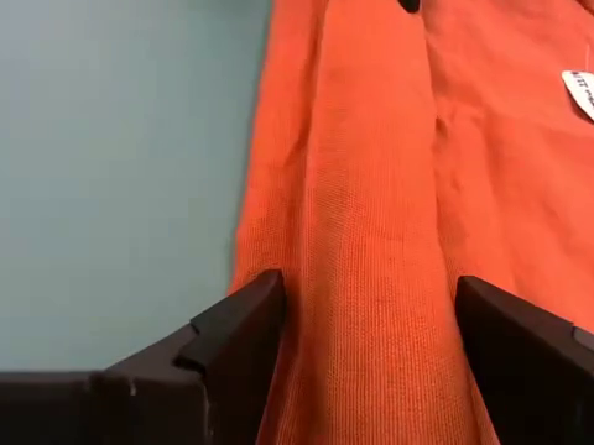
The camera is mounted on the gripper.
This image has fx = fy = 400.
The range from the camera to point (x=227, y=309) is 83mm.
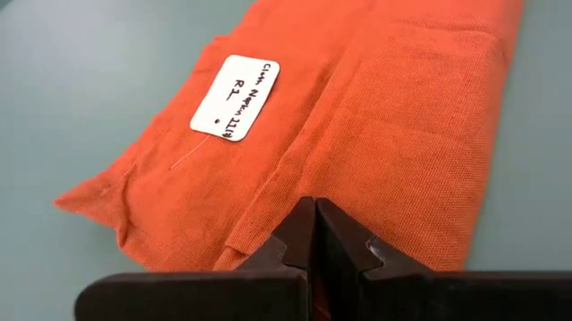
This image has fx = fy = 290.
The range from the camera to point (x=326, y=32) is 151mm.
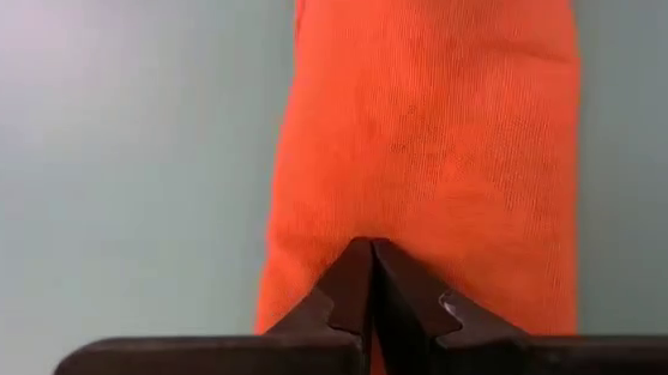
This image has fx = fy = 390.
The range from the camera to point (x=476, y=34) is 108mm.
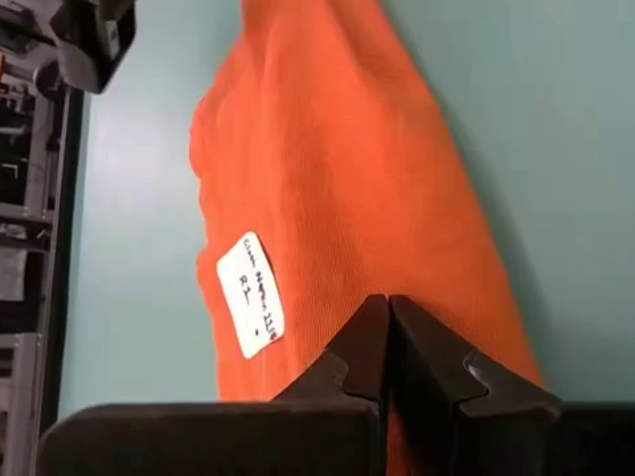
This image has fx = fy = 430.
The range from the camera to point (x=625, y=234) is 81mm.
